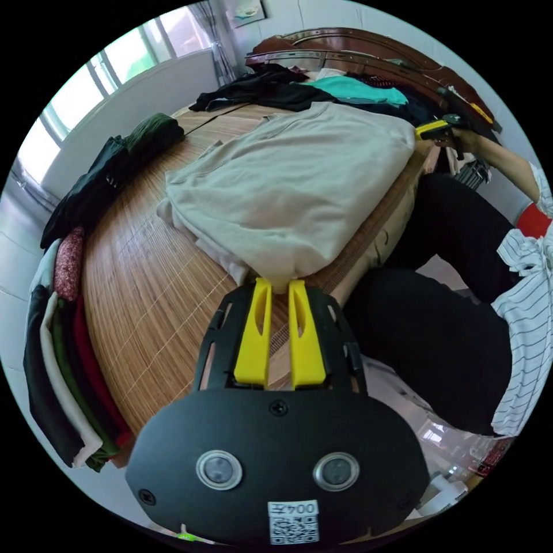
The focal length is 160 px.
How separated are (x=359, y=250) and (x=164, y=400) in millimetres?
873

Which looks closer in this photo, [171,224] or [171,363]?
[171,363]

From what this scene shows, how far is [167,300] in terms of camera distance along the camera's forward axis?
0.516m

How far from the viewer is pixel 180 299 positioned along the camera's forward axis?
51.0cm

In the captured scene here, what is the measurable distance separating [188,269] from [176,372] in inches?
14.61

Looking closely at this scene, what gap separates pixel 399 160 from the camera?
51.9 cm

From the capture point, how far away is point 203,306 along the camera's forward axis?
0.492m

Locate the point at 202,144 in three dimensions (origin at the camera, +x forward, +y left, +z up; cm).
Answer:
(82.1, 53.6, 96.8)

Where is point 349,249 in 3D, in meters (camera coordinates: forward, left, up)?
(0.484, -0.228, 0.108)

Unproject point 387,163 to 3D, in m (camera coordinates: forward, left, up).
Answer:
(0.508, -0.490, 0.533)

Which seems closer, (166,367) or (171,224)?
(166,367)

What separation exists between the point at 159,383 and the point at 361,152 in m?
1.236

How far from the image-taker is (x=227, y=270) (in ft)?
1.563

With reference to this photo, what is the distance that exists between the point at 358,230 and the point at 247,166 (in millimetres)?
511

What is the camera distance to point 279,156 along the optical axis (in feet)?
1.900

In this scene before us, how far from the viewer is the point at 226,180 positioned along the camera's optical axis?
0.554m

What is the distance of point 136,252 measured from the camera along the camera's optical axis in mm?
609

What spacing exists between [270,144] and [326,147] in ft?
0.867

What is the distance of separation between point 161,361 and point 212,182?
717 millimetres

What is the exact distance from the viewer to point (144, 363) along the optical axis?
0.457 metres
